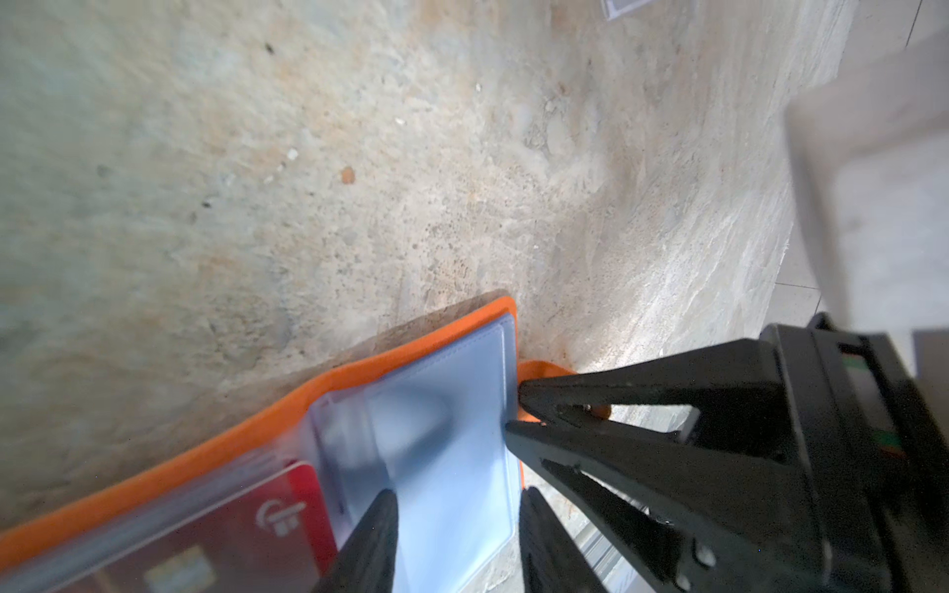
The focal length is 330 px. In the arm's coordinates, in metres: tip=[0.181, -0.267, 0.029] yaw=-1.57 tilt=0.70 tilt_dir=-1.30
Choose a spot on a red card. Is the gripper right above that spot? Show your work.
Red card: pixel (246, 524)
Where the gripper would land: (419, 471)
Offset right in the image: about -0.047 m
Offset up in the image: about 0.017 m, after correcting for the viewing angle (in raw pixels, the point is below the landing spot)
Image right, in the arm's axes = (cos(yaw), sin(yaw)) = (cos(-1.57), sin(-1.57)) = (0.001, -1.000)
Image up, in the arm's axes = (-sin(yaw), cos(yaw)) = (1.000, 0.001)
Move = offset right * image right + offset up * image up = -0.047 * (0.001, -1.000) + 0.017 * (1.000, 0.001) = (0.017, 0.047) m
Goal = tip + move = (0.181, -0.267) + (0.017, 0.047) = (0.198, -0.220) m
Length of the move = sqrt(0.017^2 + 0.047^2) = 0.050 m
Lined up (within 0.02 m)? 0.050 >= 0.02, so no
